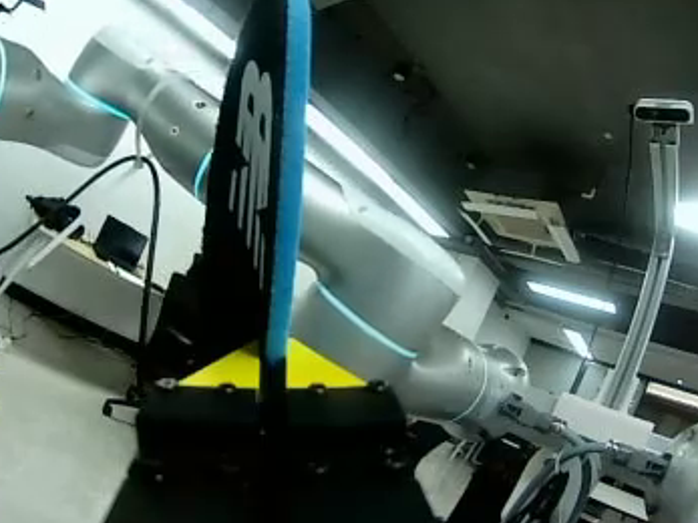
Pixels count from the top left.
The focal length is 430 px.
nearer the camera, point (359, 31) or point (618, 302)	point (359, 31)
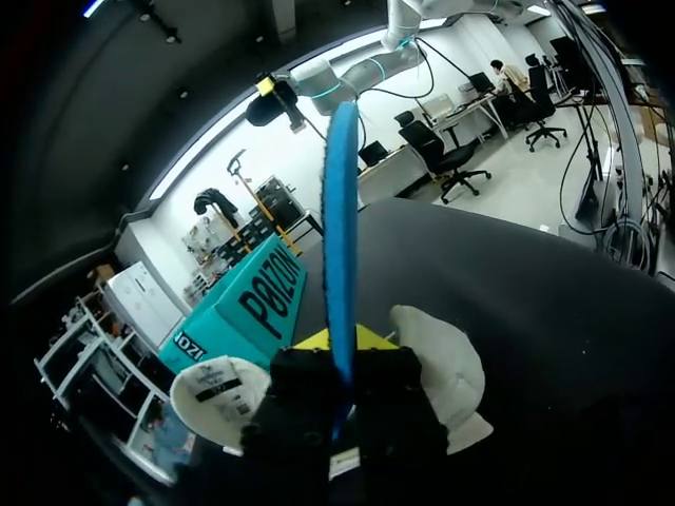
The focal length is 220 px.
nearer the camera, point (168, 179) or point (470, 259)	point (470, 259)
